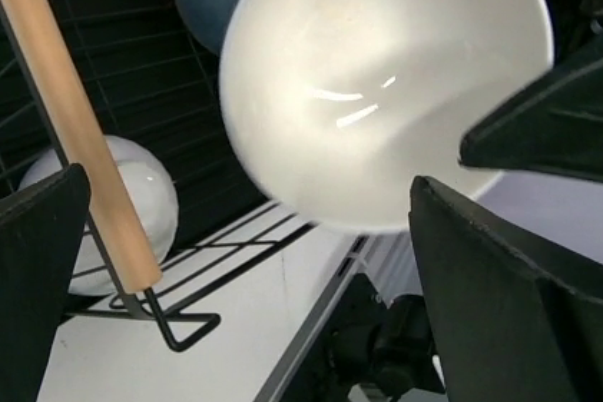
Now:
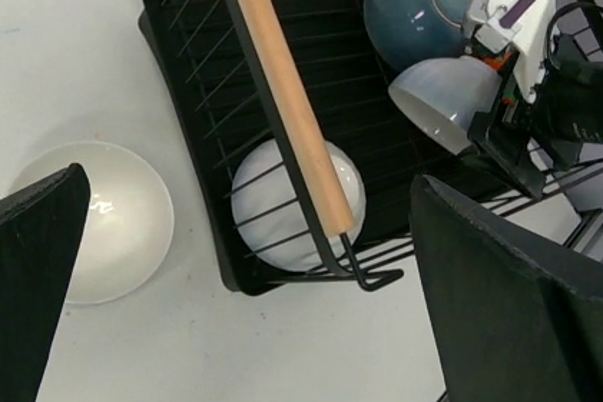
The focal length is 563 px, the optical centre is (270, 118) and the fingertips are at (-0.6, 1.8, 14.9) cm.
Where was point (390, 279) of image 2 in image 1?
[204, 333]
